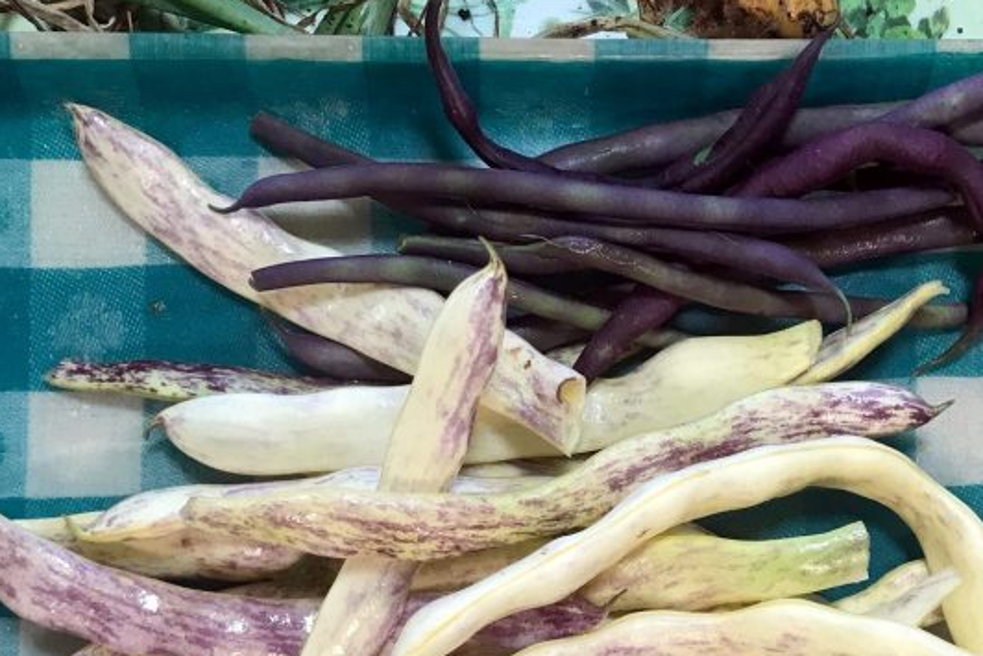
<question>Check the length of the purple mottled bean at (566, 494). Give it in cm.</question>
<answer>14.4</answer>
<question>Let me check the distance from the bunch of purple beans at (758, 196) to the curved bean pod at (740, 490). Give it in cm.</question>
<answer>5.8</answer>
